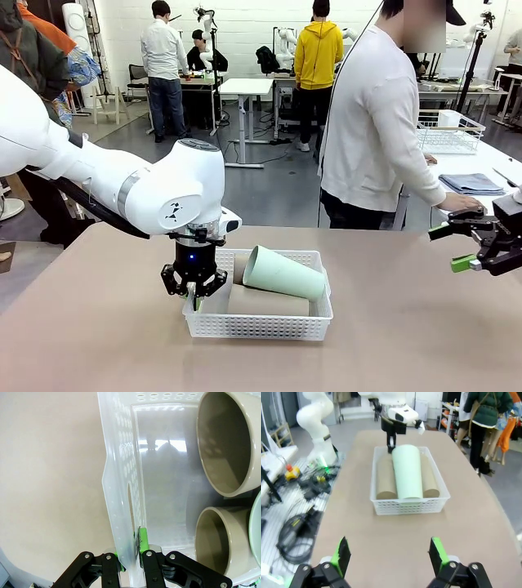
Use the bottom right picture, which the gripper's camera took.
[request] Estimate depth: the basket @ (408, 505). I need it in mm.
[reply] around 389 millimeters
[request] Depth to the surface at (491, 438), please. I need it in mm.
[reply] around 1644 millimeters
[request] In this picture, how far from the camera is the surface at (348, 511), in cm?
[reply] around 43.4 centimeters
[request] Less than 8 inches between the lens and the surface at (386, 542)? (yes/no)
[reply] no
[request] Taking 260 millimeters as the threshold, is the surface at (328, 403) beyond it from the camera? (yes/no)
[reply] yes
